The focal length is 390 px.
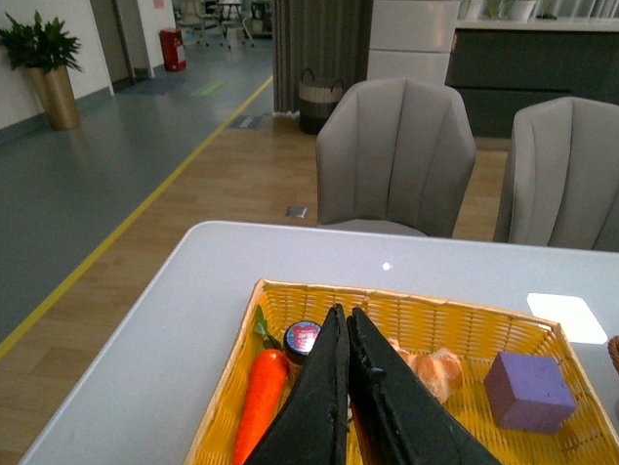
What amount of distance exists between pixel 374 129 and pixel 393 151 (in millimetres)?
78

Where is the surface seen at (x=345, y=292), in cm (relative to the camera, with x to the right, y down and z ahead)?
(4.6, 7.7, 50.2)

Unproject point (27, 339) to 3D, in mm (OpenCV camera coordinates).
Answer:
(-1055, 401, 1435)

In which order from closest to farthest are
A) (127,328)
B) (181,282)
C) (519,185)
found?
1. (127,328)
2. (181,282)
3. (519,185)

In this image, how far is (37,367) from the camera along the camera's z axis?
133.6cm

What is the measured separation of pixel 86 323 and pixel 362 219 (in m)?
1.169

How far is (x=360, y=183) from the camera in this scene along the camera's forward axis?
105.6 centimetres

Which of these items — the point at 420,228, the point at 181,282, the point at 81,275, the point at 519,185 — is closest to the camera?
the point at 181,282

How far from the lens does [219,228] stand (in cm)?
77.7

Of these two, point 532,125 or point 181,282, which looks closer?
point 181,282

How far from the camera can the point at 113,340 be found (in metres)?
0.533

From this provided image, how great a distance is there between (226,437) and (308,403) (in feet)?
1.194

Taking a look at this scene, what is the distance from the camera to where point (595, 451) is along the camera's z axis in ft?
1.193

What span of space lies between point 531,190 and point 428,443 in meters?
0.993

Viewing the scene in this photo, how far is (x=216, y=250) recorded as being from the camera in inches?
28.16

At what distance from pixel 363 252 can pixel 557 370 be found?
1.194 feet

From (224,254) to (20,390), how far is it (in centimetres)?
108.6

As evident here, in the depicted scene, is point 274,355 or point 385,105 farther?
point 385,105

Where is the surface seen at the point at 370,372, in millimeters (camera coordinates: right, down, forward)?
(12, 27, 73)

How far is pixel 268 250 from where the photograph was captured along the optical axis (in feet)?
2.351

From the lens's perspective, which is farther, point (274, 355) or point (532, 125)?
point (532, 125)

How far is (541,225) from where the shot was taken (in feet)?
3.147

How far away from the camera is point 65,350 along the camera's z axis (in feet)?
4.591
